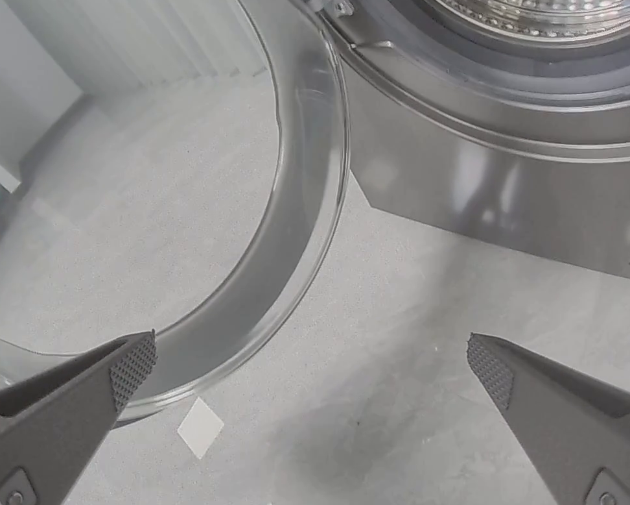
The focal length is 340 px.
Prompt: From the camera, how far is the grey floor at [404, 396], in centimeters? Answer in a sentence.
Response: Measured from the camera, the grey floor at [404, 396] is 47.8 cm away.

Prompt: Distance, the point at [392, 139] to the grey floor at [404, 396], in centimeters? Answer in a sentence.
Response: The point at [392, 139] and the grey floor at [404, 396] are 35.7 cm apart.

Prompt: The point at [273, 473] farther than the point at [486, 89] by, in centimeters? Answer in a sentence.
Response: The depth of the point at [273, 473] minus the depth of the point at [486, 89] comes out to 24.0 cm.

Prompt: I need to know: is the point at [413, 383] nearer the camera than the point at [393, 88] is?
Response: nope

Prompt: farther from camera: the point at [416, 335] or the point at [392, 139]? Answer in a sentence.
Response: Seen from the camera, of the point at [416, 335] and the point at [392, 139] the further one is the point at [416, 335].

